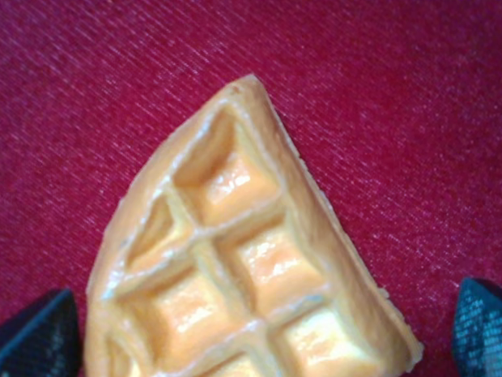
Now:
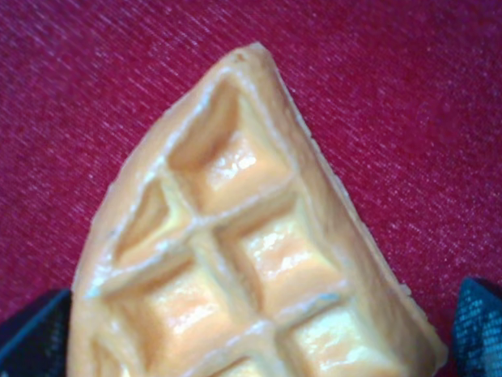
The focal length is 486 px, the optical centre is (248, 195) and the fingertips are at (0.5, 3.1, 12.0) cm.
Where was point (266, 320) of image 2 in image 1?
[259, 319]
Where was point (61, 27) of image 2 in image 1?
[75, 58]
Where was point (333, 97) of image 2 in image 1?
[320, 120]
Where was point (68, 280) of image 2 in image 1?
[79, 285]
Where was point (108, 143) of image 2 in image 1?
[117, 161]
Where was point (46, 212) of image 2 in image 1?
[61, 224]
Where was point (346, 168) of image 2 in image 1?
[332, 184]
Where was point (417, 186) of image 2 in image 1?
[395, 200]
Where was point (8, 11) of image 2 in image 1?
[27, 43]
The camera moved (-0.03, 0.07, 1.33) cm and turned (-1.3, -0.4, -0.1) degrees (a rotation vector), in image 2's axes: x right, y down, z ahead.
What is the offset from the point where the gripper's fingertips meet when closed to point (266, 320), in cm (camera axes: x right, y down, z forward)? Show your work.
Match in image 1: (259, 319)
Lens distortion: small
With the camera's turn undone = (259, 319) rotated by (1.3, 0.4, 0.1) degrees = (262, 307)
Parallax in y = 307 - 320 = -13 px
Pixels from centre = 307 - 195 = 112 px
Depth = (focal length * move down - pixels from centre * move ahead) / parallax = (486 * 0.07 - 112 * 1.33) / (-13) = (34.02 - 148.96) / (-13) = -114.94 / (-13) = 8.8 cm
Right of the camera = (x - centre x) * depth / focal length = (266 - 248) * 8.8 / 486 = 0.3 cm
Down from the camera = (y - centre y) * depth / focal length = (320 - 195) * 8.8 / 486 = 2.3 cm
From the fingertips = (right, down, depth) - fingertips = (0.3, 2.3, 8.8) - (0.5, 3.1, 12.0) = (-0.2, -0.8, -3.2) cm
Is that point where the fingertips would close? no
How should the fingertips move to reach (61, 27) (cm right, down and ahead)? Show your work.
Match in image 1: (75, 58)
Lens distortion: small
With the camera's turn undone = (75, 58) rotated by (1.3, 0.4, 0.1) degrees = (78, 46)
Parallax in y = 46 - 27 = 19 px
Pixels from centre = 46 - 195 = -149 px
Depth = (focal length * move down - pixels from centre * move ahead) / parallax = (486 * 0.07 - (-149) * 1.33) / 19 = (34.02 - (-198.17)) / 19 = 232.19 / 19 = 12.2 cm
Right of the camera ~ -4.6 cm
Down from the camera ~ -4.1 cm
From the fingertips = (right, down, depth) - fingertips = (-4.6, -4.1, 12.2) - (0.5, 3.1, 12.0) = (-5.1, -7.2, 0.2) cm
Is that point where the fingertips would close? no
